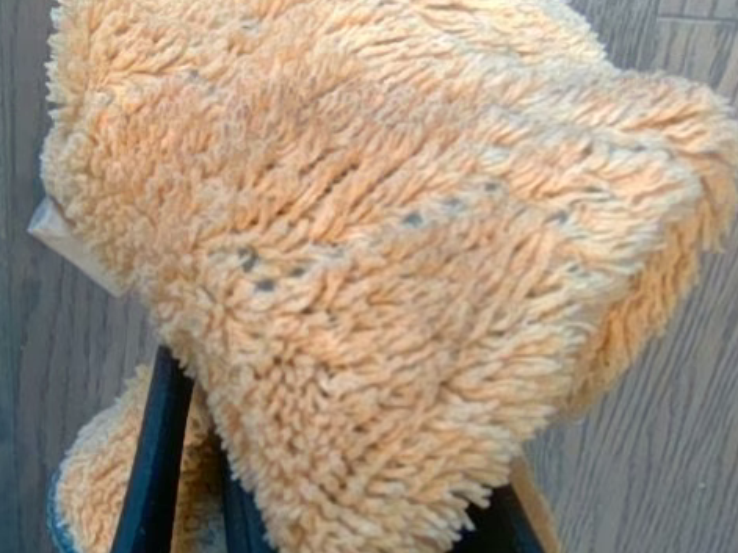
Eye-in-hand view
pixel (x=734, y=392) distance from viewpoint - 48.3 cm
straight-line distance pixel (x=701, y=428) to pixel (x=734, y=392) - 2.2 cm
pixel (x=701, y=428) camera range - 48.9 cm
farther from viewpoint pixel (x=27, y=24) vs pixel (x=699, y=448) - pixel (x=699, y=448)
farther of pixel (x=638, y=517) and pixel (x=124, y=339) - pixel (x=638, y=517)
